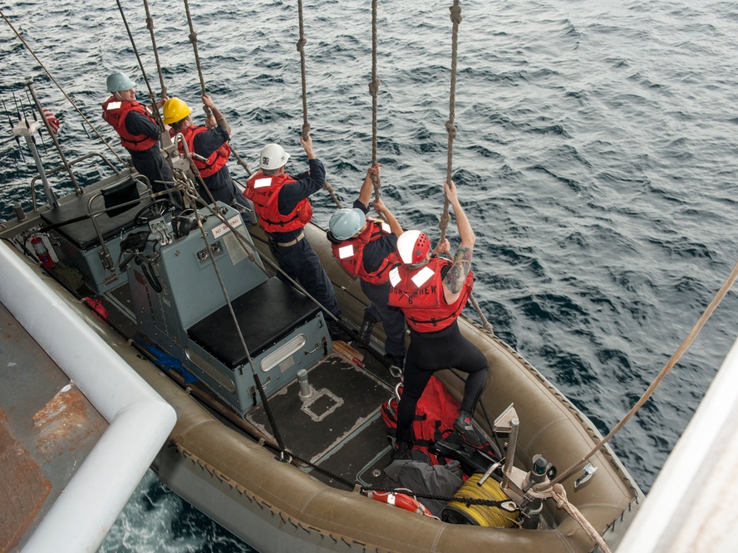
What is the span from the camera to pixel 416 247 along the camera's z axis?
464cm

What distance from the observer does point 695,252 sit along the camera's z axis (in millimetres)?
8935

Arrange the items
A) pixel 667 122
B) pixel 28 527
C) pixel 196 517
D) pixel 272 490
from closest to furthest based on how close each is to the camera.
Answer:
pixel 28 527 < pixel 272 490 < pixel 196 517 < pixel 667 122

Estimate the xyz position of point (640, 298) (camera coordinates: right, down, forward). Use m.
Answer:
(3.46, 0.28, 8.37)

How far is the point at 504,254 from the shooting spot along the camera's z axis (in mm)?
9332

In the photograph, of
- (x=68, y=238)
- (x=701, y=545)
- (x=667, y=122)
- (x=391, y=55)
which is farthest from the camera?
(x=391, y=55)

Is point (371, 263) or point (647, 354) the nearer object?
point (371, 263)

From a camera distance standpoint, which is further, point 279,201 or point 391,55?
point 391,55

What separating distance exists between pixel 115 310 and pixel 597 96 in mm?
10081

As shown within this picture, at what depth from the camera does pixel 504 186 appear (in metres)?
10.8

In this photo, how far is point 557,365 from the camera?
7591mm

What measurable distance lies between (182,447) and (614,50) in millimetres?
13421

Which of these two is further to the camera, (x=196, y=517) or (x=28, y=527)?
(x=196, y=517)

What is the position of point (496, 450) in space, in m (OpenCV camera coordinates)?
(1.00, 1.37, 5.20)

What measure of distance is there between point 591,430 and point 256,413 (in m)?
2.81

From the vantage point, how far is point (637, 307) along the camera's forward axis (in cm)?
825

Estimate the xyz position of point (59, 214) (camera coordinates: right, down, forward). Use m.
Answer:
(-3.39, -0.68, 7.36)

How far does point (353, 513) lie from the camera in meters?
4.41

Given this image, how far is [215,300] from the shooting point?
239 inches

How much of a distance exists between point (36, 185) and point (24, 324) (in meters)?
11.5

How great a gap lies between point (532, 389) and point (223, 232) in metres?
3.01

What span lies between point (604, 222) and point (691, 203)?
1349 millimetres

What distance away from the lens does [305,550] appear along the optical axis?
4.59 metres
